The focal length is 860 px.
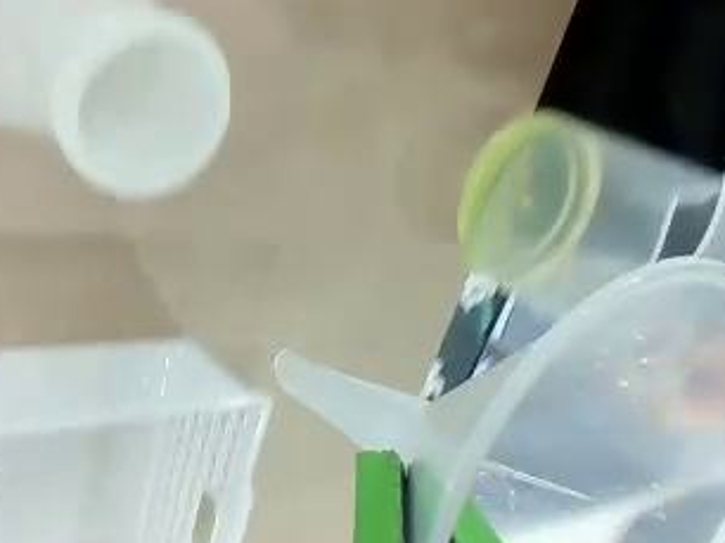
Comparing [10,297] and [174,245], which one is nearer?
[10,297]

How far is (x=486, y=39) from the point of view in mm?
497

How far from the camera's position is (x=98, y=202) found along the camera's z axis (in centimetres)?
40.1

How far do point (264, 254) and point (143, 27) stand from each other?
279mm

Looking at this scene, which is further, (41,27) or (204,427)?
(204,427)

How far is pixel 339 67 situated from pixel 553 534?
31.0 cm

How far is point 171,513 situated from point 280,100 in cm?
26.6

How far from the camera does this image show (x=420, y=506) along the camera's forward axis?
0.138m

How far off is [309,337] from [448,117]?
15.9 centimetres

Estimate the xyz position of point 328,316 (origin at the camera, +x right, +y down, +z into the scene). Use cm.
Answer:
(-2.1, 2.8, 52.6)

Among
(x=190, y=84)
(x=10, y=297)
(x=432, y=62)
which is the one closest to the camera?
(x=190, y=84)

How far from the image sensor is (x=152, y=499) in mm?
510

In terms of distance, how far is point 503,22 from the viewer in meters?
0.498

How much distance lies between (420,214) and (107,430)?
0.752 feet

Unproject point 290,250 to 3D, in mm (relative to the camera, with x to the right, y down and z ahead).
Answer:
(-41, -12, 484)

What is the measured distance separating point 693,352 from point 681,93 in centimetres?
42.6

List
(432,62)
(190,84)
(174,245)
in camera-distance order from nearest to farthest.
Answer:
(190,84) < (174,245) < (432,62)

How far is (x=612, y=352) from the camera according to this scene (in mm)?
179

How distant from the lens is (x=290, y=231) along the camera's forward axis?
47.8 centimetres

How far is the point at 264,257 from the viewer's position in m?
0.476

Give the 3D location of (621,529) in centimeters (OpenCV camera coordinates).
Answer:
(6.4, 6.4, 20.0)

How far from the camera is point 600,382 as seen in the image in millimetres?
184

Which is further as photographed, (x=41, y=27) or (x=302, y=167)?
(x=302, y=167)
